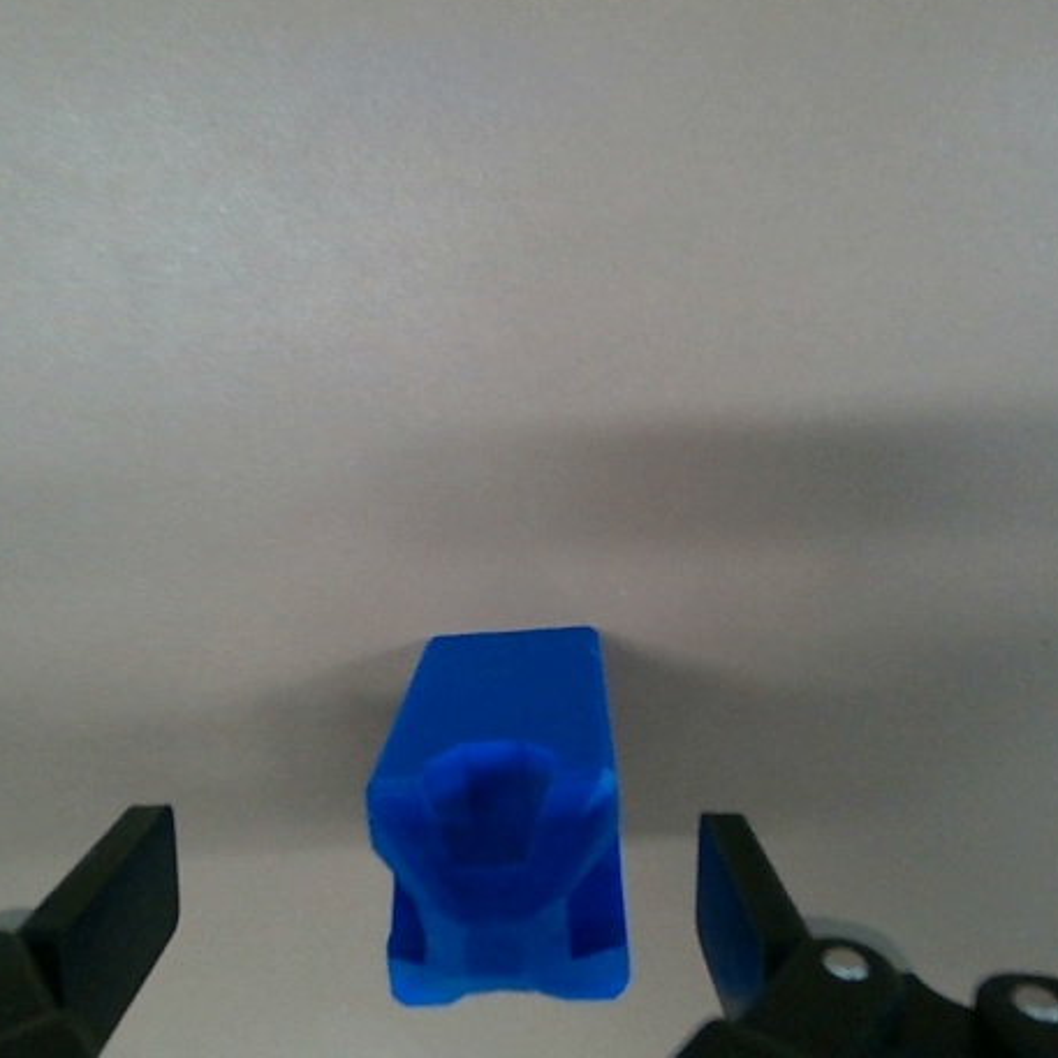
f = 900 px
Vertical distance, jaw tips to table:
3 inches
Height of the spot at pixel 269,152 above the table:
0 inches
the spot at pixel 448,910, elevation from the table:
3 inches
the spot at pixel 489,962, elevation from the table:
3 inches
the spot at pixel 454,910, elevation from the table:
3 inches
